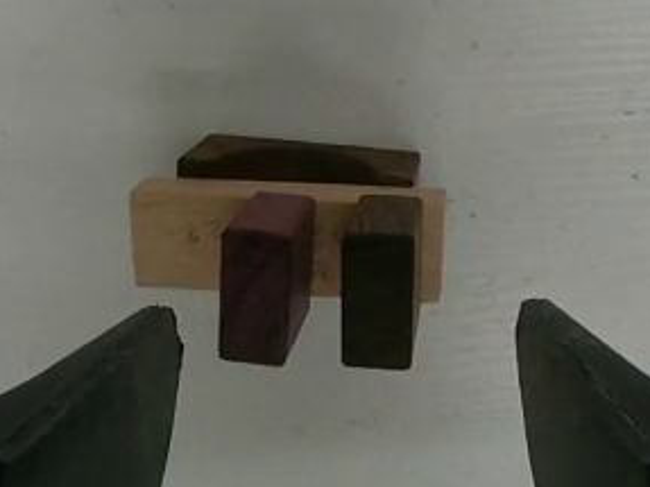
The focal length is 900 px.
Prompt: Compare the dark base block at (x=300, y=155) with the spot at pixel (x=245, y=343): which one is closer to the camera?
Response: spot at pixel (x=245, y=343)

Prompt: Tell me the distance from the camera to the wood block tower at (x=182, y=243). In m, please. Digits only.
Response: 0.217

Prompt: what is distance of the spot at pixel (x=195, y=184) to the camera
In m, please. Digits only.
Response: 0.220

